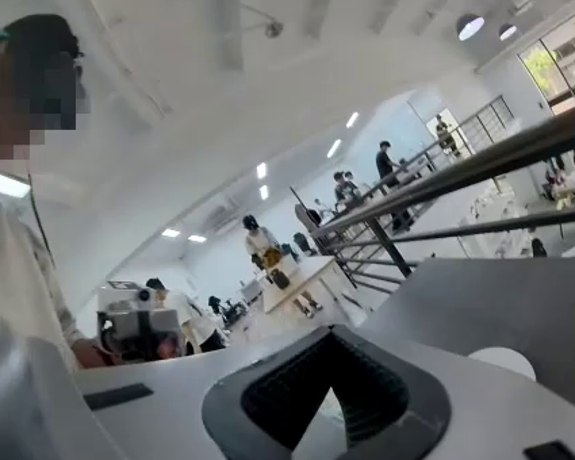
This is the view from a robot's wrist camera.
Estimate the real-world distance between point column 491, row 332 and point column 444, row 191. roughly 0.420 m
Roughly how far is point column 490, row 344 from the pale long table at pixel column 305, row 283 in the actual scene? Best guess: 1.486 m.
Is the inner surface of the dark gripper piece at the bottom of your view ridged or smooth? Ridged
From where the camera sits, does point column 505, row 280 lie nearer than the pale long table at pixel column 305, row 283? yes
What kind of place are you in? A large, white-walled indoor workspace
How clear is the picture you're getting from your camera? It is bright but rather soft and grainy, and the face at the upper left is pixelated.
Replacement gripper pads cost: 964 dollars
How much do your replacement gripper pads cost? 964 dollars
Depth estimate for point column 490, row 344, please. The depth is 0.217 m.
